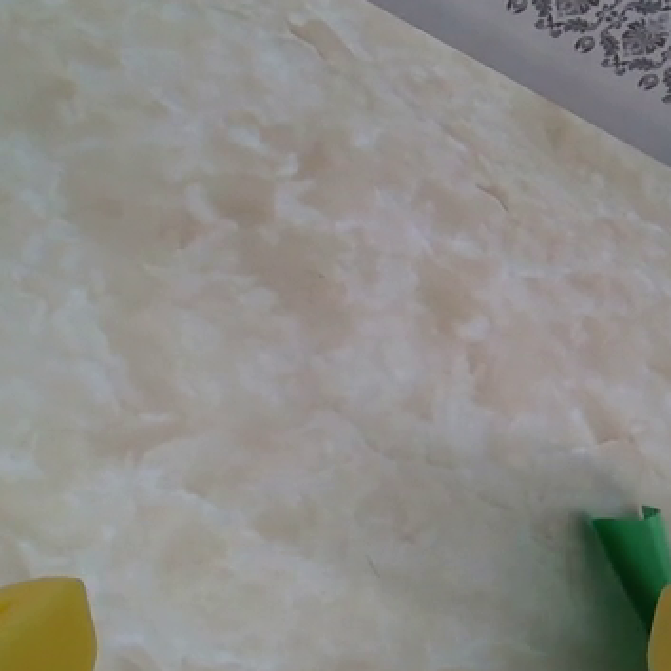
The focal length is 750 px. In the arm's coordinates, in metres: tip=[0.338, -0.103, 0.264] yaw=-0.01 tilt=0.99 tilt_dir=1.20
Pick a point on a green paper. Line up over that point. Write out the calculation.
Green paper: at (635, 546)
Going straight down, the gripper lands at: (66, 665)
Gap right in the picture ≈ 0.278 m
Gap up in the picture ≈ 0.067 m
Picture right, in the arm's axes = (cos(yaw), sin(yaw)) = (cos(-0.01), sin(-0.01)) = (1.000, -0.010)
Picture up, in the arm's axes = (-sin(yaw), cos(yaw)) = (0.010, 1.000)
Move = gap right × picture right + gap up × picture up = 0.278 × (1.000, -0.010) + 0.067 × (0.010, 1.000) = (0.279, 0.064) m
Target = tip + move = (0.338, -0.103) + (0.279, 0.064) = (0.617, -0.039) m
Distance to move = √(0.279² + 0.064²) = 0.286 m
Already lined up (within 0.02 m)? 0.286 ≥ 0.02, so no
